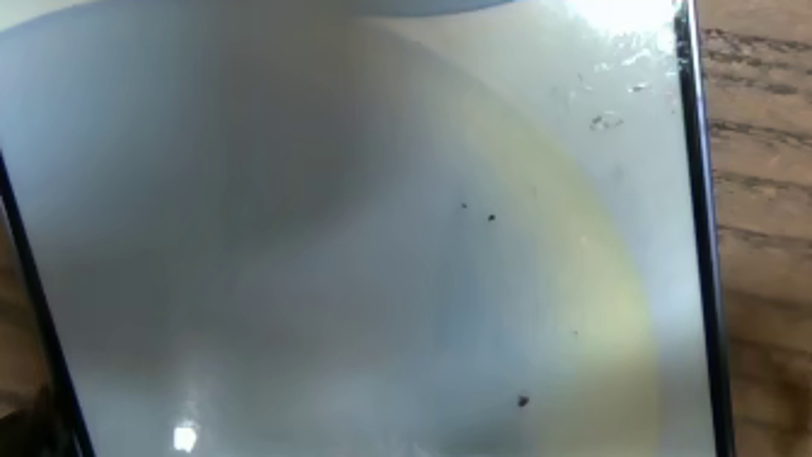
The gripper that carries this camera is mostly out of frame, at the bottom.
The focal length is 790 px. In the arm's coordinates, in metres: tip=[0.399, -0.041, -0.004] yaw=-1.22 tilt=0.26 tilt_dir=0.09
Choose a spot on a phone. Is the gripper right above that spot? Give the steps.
Phone: pixel (317, 10)
Spot straight below the gripper: (452, 438)
Gap right in the picture ≈ -0.015 m
Gap up in the picture ≈ 0.051 m
Picture right, in the arm's axes = (cos(yaw), sin(yaw)) = (cos(-1.22), sin(-1.22)) = (0.344, -0.939)
Picture up, in the arm's axes = (-sin(yaw), cos(yaw)) = (0.939, 0.344)
Move = gap right × picture right + gap up × picture up = -0.015 × (0.344, -0.939) + 0.051 × (0.939, 0.344) = (0.043, 0.032) m
New position = tip + move = (0.399, -0.041) + (0.043, 0.032) = (0.442, -0.009) m
Length of the move = √(0.043² + 0.032²) = 0.054 m
Lined up (within 0.02 m)? 0.054 ≥ 0.02, so no
